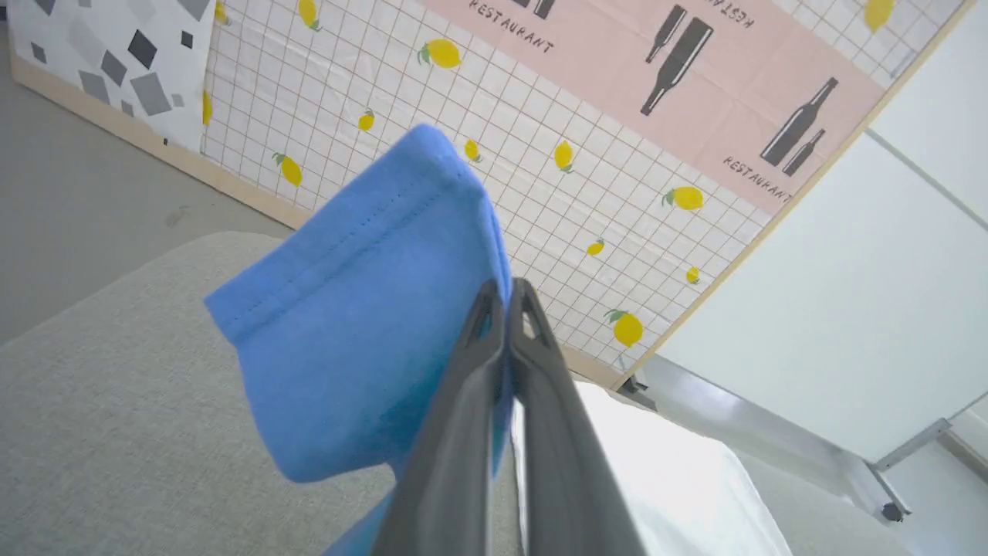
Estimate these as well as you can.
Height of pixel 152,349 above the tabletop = 0.000 m.
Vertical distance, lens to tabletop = 0.265 m.
